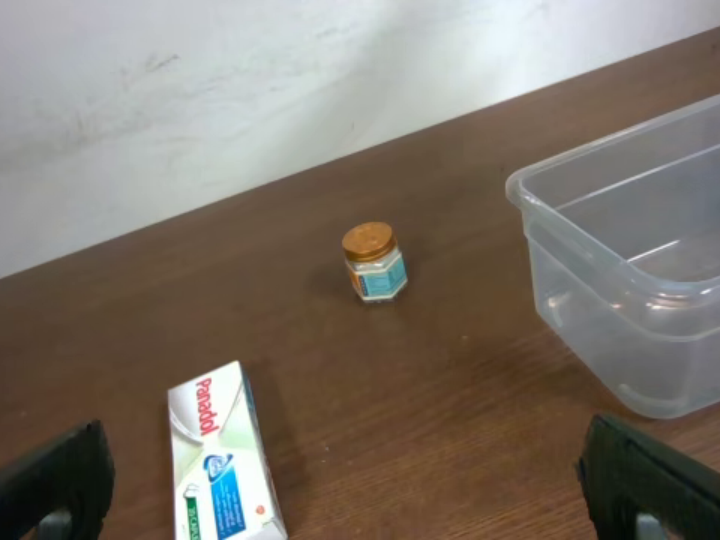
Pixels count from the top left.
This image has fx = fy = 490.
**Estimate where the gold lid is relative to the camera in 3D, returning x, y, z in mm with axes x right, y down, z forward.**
(13, -23, 368)

